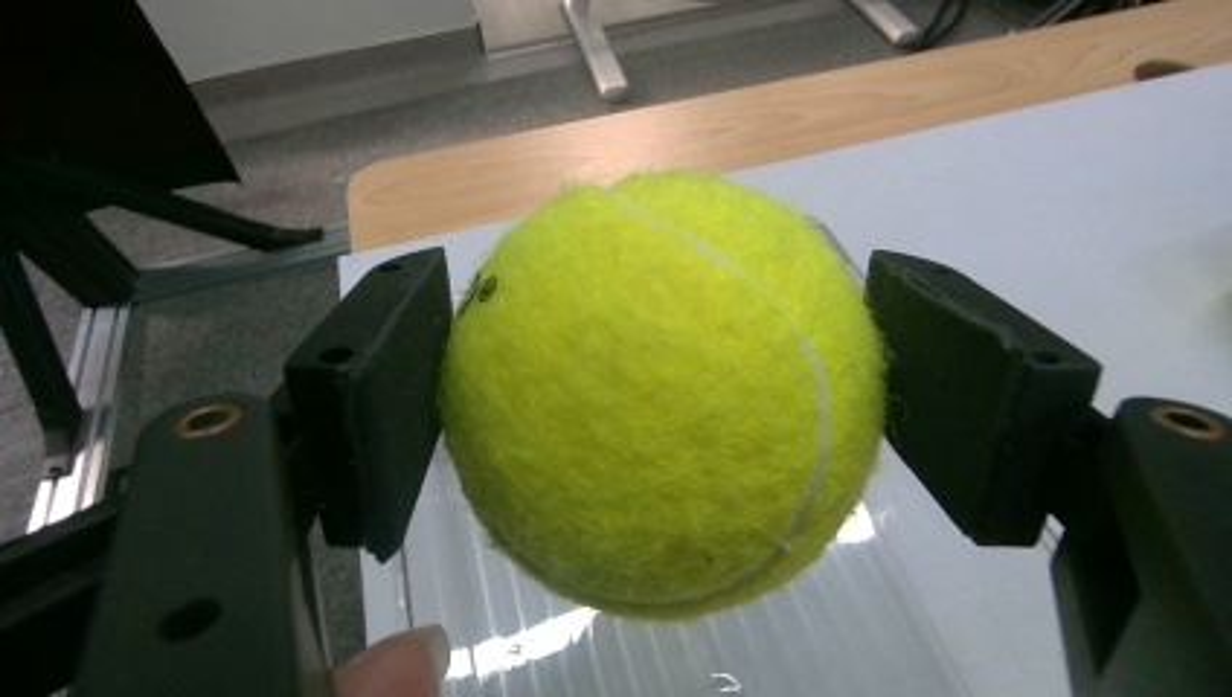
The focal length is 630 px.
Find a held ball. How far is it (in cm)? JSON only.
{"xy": [661, 393], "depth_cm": 8.1}
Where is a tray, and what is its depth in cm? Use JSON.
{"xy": [876, 643], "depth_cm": 20.8}
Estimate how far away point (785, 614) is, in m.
0.213
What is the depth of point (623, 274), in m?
0.084
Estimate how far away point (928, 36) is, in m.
1.650
